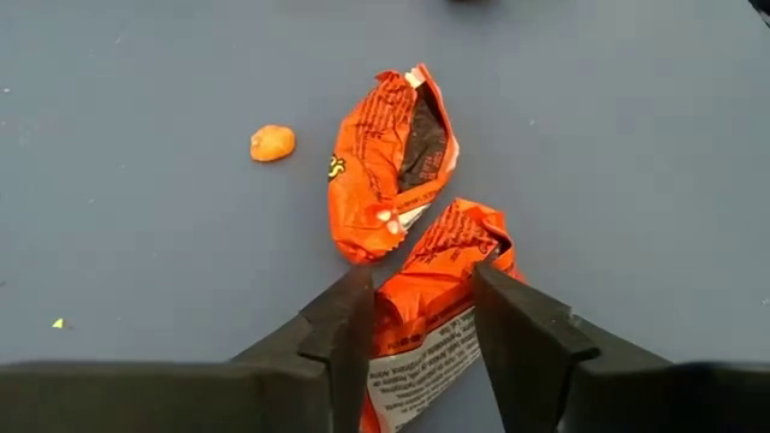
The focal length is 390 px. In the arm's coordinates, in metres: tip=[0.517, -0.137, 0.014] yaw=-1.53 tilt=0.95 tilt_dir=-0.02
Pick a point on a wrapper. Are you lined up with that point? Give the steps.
Wrapper: pixel (398, 315)
Going straight down, the gripper lands at: (424, 288)
Offset right in the picture ≈ -0.008 m
Offset up in the picture ≈ -0.012 m
Picture right, in the arm's axes = (cos(yaw), sin(yaw)) = (cos(-1.53), sin(-1.53)) = (0.041, -0.999)
Picture up, in the arm's axes = (-sin(yaw), cos(yaw)) = (0.999, 0.041)
Move = offset right * picture right + offset up * picture up = -0.008 * (0.041, -0.999) + (-0.012) * (0.999, 0.041) = (-0.012, 0.008) m
Target = tip + move = (0.517, -0.137) + (-0.012, 0.008) = (0.505, -0.129) m
Length of the move = sqrt((-0.012)^2 + 0.008^2) = 0.014 m
Lined up (within 0.02 m)? 0.014 < 0.02, so yes
